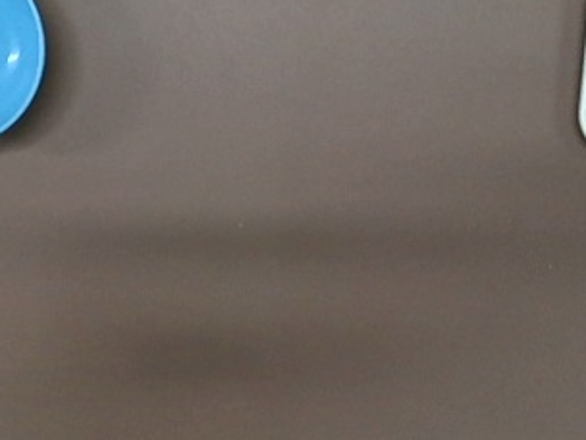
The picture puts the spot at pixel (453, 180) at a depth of 56.1 centimetres.
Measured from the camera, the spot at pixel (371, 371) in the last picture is 58.5 centimetres away.
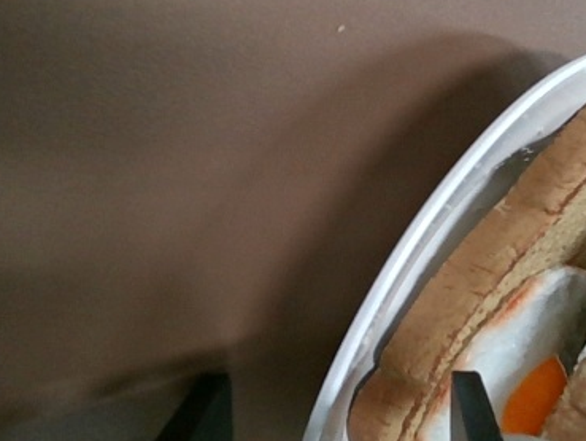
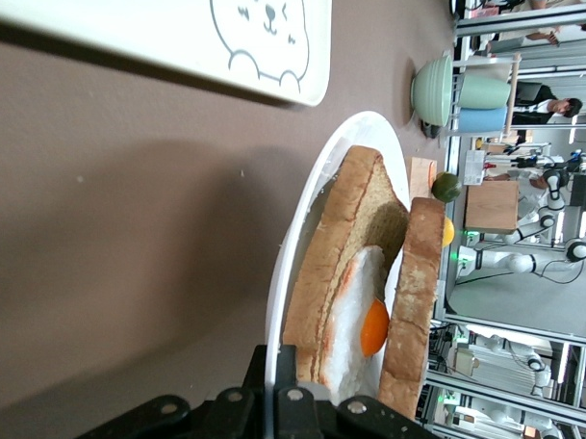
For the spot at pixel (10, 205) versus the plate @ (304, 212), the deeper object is the plate @ (304, 212).
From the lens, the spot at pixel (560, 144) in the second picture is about 17.4 centimetres away.
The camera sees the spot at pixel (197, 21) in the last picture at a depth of 18.2 centimetres.
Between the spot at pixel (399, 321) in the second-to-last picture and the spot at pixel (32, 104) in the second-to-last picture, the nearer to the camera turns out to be the spot at pixel (32, 104) in the second-to-last picture.
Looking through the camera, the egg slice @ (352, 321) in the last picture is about 18.6 centimetres away.
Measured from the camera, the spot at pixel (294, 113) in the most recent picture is 28.5 centimetres away.
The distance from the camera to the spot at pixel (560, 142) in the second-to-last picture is 17.5 centimetres.
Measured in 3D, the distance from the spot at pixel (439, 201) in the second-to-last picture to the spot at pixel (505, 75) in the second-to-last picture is 8.3 centimetres.
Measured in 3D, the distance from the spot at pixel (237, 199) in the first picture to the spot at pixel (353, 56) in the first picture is 13.1 centimetres.
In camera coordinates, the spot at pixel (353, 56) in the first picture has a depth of 53.9 centimetres.
